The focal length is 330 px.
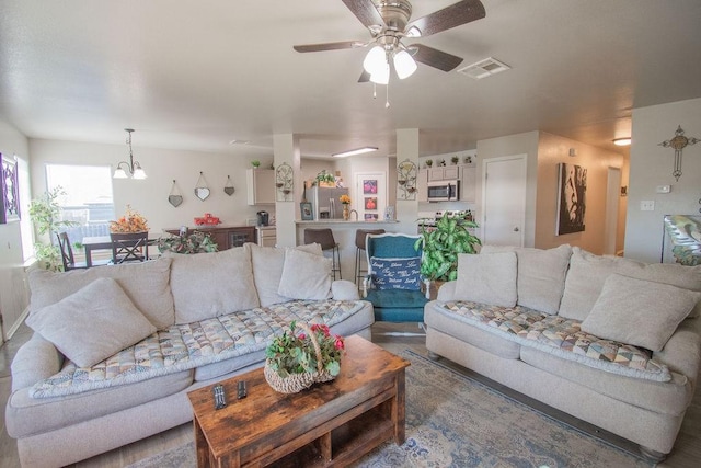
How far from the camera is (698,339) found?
6.00ft

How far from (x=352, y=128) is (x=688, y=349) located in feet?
13.3

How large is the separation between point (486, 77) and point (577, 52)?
2.15 ft

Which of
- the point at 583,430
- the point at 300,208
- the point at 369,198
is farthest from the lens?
the point at 369,198

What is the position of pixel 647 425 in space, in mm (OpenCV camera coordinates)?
(1522, 981, 1695)

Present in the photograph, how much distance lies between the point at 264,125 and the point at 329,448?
4006mm

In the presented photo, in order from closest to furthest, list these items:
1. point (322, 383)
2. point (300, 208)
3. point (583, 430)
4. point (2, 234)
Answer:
point (322, 383), point (583, 430), point (2, 234), point (300, 208)

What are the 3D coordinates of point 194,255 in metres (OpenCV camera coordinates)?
(-1.29, 0.18, 2.73)

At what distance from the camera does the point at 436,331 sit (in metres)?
2.76

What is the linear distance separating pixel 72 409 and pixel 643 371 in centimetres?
288

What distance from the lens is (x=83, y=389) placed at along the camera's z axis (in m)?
1.66

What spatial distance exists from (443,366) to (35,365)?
2.58 m

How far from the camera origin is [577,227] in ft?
19.5

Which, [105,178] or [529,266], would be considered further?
[105,178]

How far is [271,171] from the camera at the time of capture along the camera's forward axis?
7230 millimetres

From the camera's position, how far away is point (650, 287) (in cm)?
198

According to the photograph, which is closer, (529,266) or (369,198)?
(529,266)

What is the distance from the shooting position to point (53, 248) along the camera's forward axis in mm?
4758

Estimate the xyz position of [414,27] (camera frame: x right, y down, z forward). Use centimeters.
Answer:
(31, -101, 163)

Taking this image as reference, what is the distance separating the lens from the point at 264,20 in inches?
76.4

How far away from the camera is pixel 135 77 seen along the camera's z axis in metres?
2.73

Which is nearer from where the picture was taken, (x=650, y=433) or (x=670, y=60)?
(x=650, y=433)

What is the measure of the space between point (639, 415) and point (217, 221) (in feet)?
22.0
